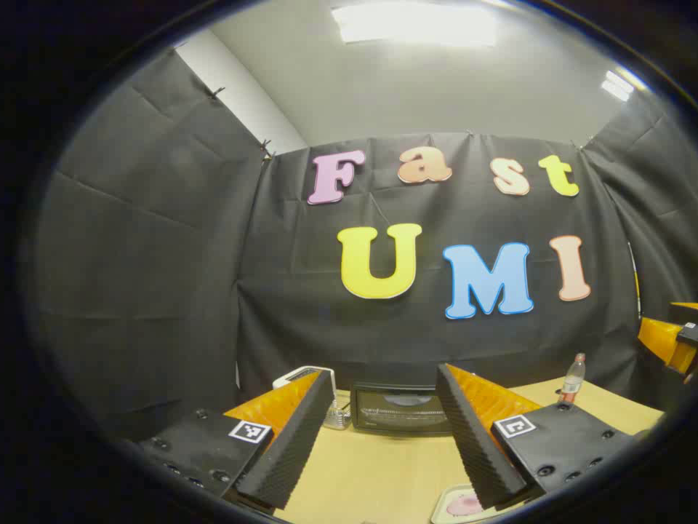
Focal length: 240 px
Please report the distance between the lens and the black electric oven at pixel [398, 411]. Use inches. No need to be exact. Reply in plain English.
The black electric oven at pixel [398, 411] sits 18 inches from the camera.
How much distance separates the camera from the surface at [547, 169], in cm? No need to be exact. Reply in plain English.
Looking through the camera, the surface at [547, 169] is about 79 centimetres away.
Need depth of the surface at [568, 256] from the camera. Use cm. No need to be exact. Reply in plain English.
The estimated depth of the surface at [568, 256] from the camera is 66 centimetres.
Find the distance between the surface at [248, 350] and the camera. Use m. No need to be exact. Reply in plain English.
Measured from the camera, the surface at [248, 350] is 0.95 metres away.
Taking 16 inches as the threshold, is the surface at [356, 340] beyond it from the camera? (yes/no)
yes
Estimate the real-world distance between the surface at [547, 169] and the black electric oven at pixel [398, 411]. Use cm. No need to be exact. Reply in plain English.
Measured point to point, the surface at [547, 169] and the black electric oven at pixel [398, 411] are 140 centimetres apart.
